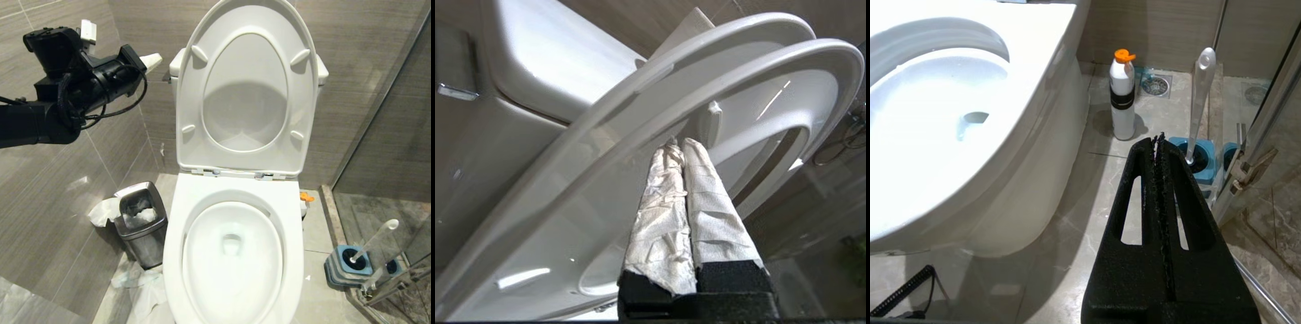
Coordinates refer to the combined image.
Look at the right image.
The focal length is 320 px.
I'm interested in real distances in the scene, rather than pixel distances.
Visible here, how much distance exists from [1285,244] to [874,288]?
0.93 metres

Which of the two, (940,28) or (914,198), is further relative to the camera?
(940,28)

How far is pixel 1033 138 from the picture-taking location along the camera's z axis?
52.9cm

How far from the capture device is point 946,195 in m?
0.39

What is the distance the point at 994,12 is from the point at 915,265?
59.8 cm

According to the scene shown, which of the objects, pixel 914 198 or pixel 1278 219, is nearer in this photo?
pixel 914 198

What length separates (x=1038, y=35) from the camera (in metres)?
0.54

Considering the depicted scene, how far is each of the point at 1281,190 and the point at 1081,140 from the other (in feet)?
1.77

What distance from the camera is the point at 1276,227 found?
68.9 centimetres

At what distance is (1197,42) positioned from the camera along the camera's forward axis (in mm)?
926

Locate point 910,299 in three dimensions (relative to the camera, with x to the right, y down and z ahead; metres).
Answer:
(-0.386, 0.306, 0.754)

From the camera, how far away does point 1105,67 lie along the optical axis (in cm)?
108.8

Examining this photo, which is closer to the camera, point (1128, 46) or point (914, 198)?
point (914, 198)

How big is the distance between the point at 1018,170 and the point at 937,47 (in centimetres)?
29.6

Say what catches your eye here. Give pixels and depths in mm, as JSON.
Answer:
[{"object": "bottle", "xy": [1122, 97], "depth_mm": 769}]

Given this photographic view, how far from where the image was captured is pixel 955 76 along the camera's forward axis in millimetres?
664

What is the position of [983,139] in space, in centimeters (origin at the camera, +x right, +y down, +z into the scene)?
(-13.1, -2.9, 43.4)

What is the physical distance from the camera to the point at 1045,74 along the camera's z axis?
1.625 feet
